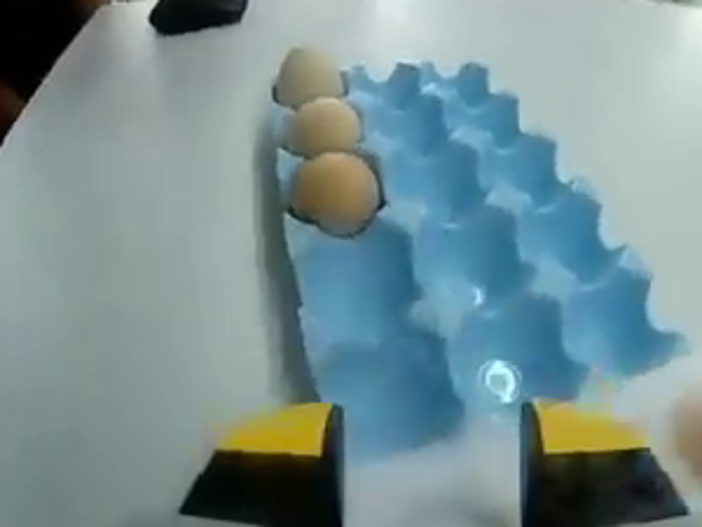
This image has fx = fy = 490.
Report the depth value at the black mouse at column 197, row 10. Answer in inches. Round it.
That's 16 inches.
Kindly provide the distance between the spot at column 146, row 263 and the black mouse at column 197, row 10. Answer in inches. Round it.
Approximately 11 inches.
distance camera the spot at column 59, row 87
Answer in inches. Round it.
Roughly 14 inches from the viewpoint.
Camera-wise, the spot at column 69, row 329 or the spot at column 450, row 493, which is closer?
Should be the spot at column 450, row 493.
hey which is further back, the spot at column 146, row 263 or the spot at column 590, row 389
The spot at column 146, row 263 is the farther one.
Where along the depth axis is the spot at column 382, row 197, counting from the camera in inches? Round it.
Looks like 8 inches.
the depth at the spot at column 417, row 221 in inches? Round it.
The camera is 8 inches from the spot at column 417, row 221.
